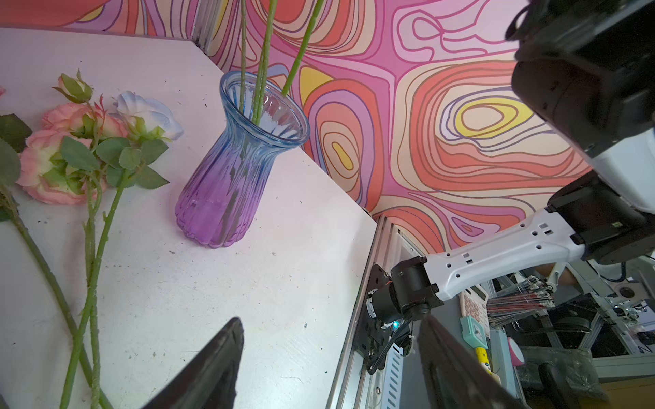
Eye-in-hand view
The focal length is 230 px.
Which side of the fingers is the green stem located at [89, 303] on, and how far over? I need it in millimetres. Format: JSON Count right as positive.
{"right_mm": -228}
Should you shift left or right to be lined up with the vase located at [217, 205]? Format: JSON
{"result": "left"}
Report the distance the green stem located at [89, 303] lies ahead of the fingertips along the gripper's heading. I need it in millimetres. Format: JSON
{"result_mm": 96}
